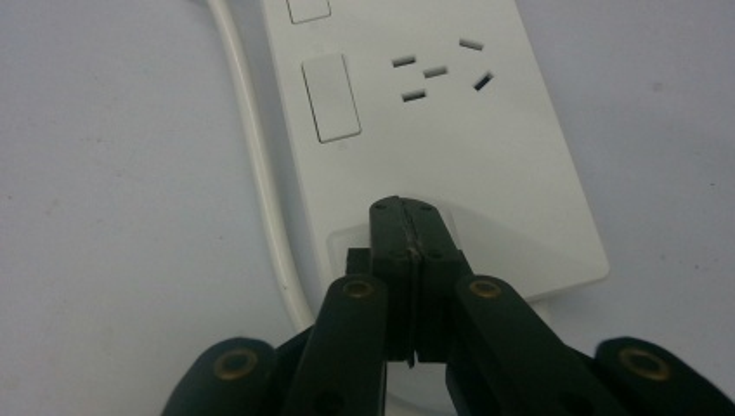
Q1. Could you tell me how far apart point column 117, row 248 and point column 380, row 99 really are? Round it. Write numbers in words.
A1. Eleven centimetres.

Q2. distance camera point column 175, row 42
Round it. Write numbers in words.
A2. Sixteen centimetres.

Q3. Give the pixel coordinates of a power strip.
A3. column 434, row 130

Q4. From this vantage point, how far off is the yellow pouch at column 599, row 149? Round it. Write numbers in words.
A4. Not in view.

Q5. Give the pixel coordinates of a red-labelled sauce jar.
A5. Not found.

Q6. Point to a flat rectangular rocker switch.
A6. column 330, row 97

